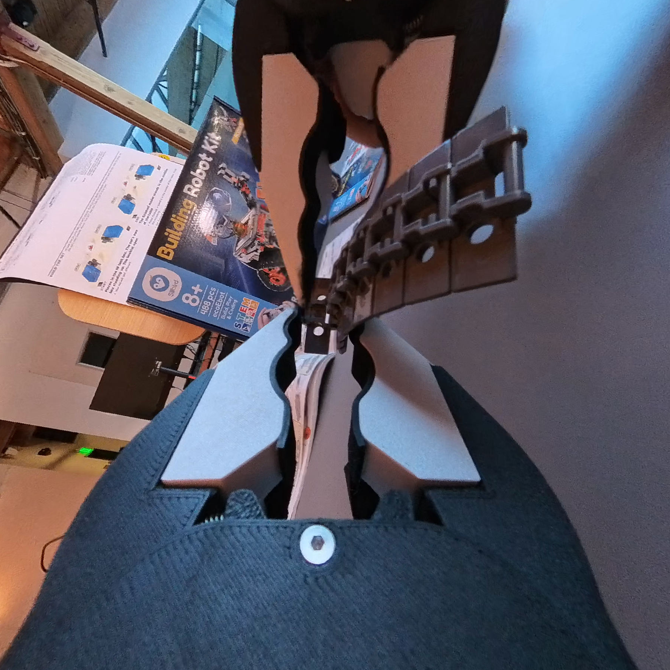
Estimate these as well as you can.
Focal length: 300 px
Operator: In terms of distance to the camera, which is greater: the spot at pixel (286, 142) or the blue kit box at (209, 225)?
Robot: The blue kit box at (209, 225)
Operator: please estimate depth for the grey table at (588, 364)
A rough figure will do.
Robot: 5 inches
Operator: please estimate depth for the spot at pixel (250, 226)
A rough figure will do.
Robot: 17 inches
